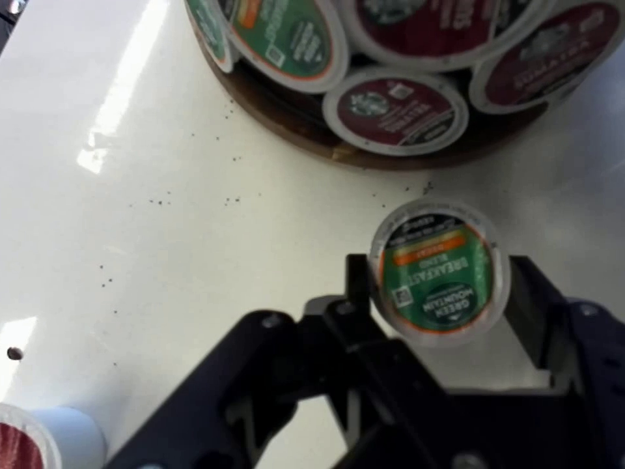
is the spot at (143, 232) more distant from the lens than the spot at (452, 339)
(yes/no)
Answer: Yes.
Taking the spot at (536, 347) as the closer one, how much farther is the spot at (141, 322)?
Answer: 69 mm.
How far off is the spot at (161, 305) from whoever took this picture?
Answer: 203 mm.
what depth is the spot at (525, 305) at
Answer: 142 mm.
